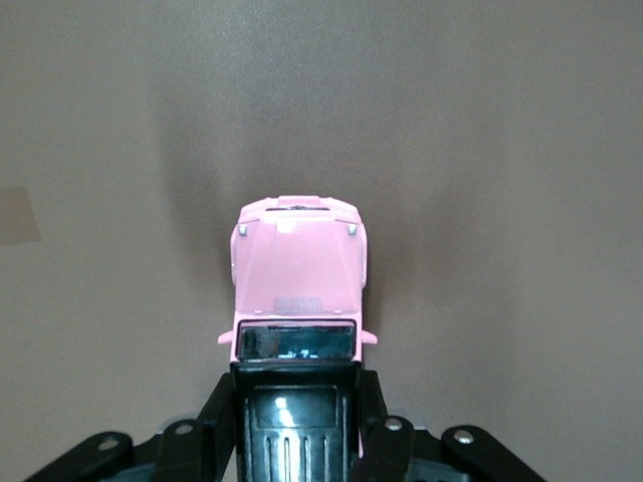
How far do you reckon point 304,204 is from point 514,378? Measure in cm. Tell me briefly.
Answer: Straight line: 12.5 centimetres.
What's the depth to point 141,366? Measure in cm. Tell me briefly.
Answer: About 17.4 centimetres.
Point 514,378 is how far from the camera? Measure in cm. Answer in a sentence.
Answer: I'd say 17.6 centimetres.
camera to point 575,45 distance pls
Measure in cm. Tell me briefly.
Answer: About 14.9 centimetres from the camera.
Tell me the distance between the camera and point 152,165. Measure in cm. Answer in a sentence.
Answer: It's 15.7 centimetres away.
Please identify which of point 381,397 and point 448,362 is nearest the camera. Tell me briefly.
Answer: Closer: point 381,397
